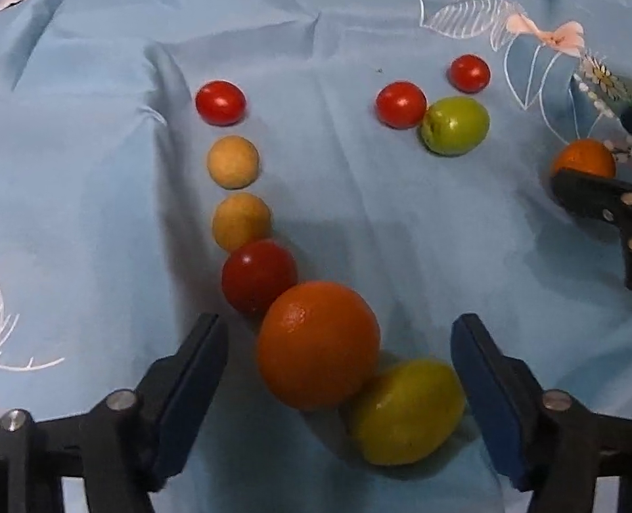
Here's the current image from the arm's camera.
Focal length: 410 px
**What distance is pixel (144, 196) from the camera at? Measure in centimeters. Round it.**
Its depth is about 16 cm.

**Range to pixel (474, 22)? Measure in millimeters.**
Depth: 266 mm.

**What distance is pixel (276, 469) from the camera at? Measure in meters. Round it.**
It's roughly 0.13 m from the lens.

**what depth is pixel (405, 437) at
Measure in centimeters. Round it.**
12 cm.

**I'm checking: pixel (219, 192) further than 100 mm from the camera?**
yes

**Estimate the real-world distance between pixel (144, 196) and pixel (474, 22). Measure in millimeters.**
Roughly 278 mm.

